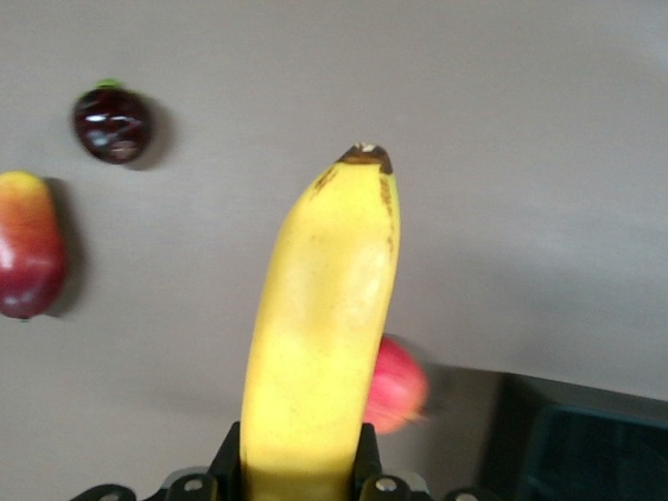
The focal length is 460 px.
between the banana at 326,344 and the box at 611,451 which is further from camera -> the box
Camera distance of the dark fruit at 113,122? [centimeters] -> about 35.2 cm
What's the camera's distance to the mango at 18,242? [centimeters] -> about 36.2 cm
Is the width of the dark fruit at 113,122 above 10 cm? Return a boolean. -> false
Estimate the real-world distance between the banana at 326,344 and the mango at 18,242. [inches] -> about 13.9 in
